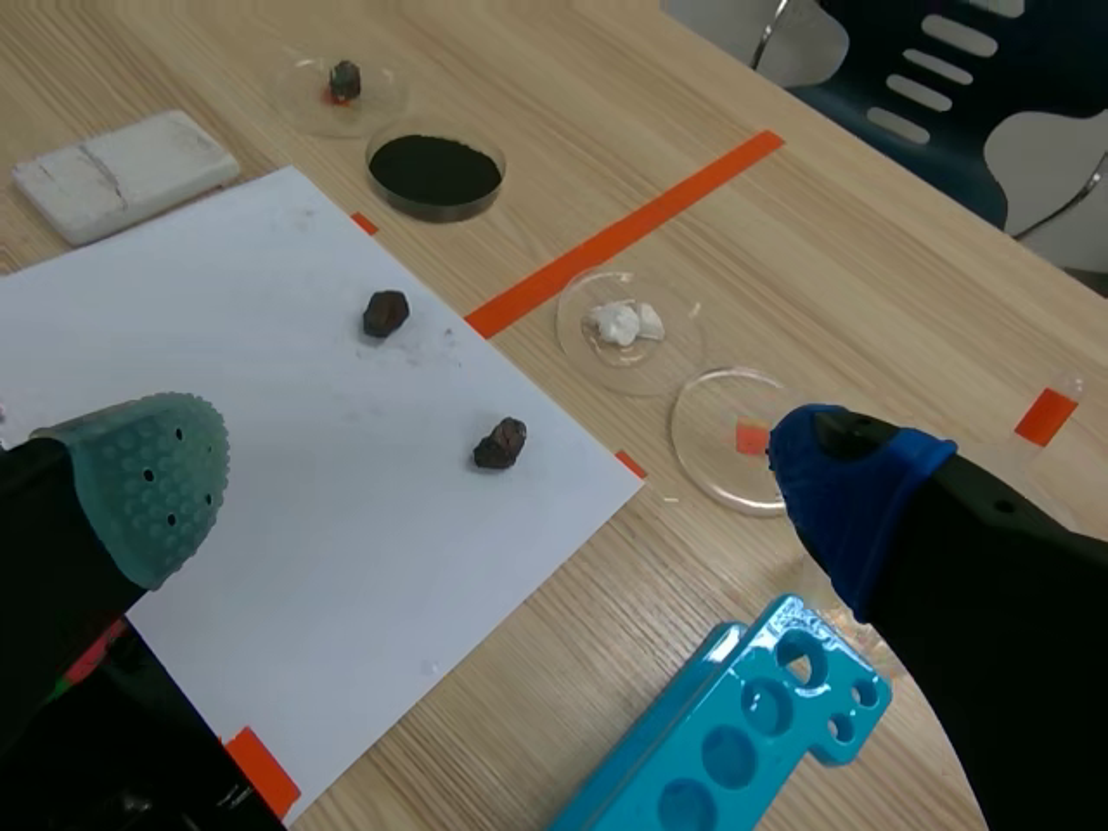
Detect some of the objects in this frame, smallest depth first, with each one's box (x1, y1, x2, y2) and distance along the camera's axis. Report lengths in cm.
- blue test tube rack: [549, 596, 892, 831]; 22.2 cm
- white paper sheet: [0, 168, 639, 822]; 32.4 cm
- dark brown rock: [473, 417, 526, 469]; 32.6 cm
- dark brown rock: [364, 289, 410, 338]; 35.9 cm
- clear petri dish: [670, 367, 802, 518]; 38.1 cm
- clear petri dish: [556, 270, 705, 396]; 39.0 cm
- clear petri dish: [365, 114, 507, 223]; 43.4 cm
- dark brown rock: [329, 61, 362, 104]; 45.7 cm
- clear petri dish: [274, 55, 409, 138]; 46.3 cm
- dark chair: [791, 0, 1108, 227]; 107.8 cm

